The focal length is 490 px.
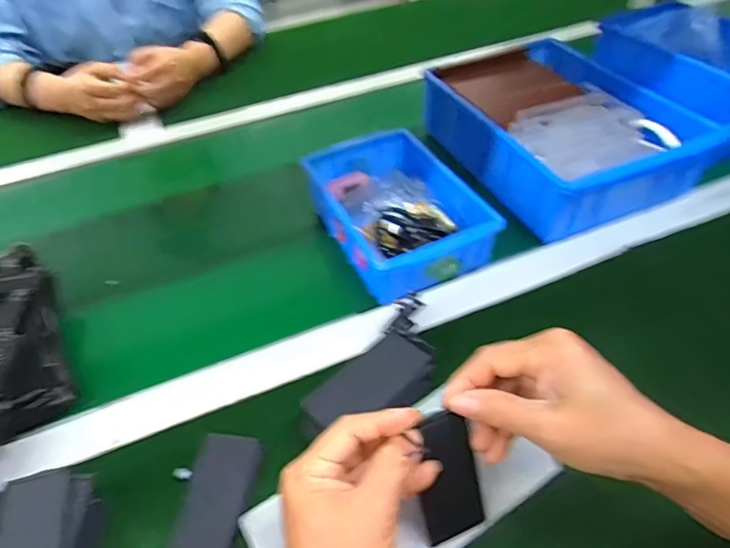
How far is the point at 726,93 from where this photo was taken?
516 millimetres

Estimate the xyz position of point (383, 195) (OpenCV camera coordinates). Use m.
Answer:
(0.022, -0.092, 0.584)

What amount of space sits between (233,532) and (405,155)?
0.422 meters

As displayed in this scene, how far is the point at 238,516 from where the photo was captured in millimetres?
344

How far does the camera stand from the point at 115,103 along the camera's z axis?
2.400 ft

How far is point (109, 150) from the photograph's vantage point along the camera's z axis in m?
0.694

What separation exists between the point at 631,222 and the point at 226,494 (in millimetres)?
535

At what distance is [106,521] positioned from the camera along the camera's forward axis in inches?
13.65

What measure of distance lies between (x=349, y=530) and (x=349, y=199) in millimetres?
397

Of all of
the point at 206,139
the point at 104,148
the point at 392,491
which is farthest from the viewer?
the point at 206,139

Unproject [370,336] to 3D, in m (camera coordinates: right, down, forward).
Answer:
(0.004, 0.054, 0.425)

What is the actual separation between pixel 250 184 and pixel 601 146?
2.454 ft

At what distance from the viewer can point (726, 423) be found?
0.604 m

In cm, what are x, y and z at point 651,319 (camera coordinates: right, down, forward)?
(36.2, 5.7, 63.5)

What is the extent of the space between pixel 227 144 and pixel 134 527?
82.8cm

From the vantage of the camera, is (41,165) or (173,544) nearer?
(173,544)

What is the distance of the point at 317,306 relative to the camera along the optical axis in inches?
29.60

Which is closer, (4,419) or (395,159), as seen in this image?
(4,419)

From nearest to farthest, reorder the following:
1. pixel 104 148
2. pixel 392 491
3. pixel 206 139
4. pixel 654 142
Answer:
pixel 392 491 → pixel 654 142 → pixel 104 148 → pixel 206 139

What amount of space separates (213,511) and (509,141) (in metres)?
0.428

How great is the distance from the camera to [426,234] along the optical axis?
482mm

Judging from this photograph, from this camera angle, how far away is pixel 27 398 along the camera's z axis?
38.8cm
